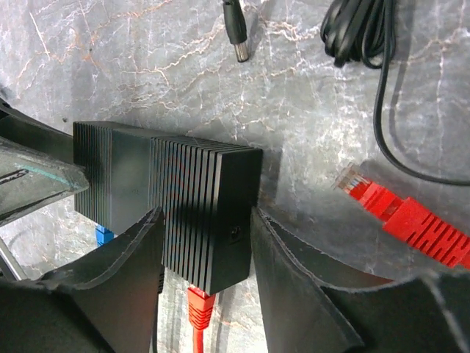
### Could you estimate how far the loose red plug located at 400,213 is from the camera? Roughly is fine.
10 cm.

### Determine whether the loose red plug located at 400,213 is positioned to the right of the gripper in the frame. Reply YES or NO.
YES

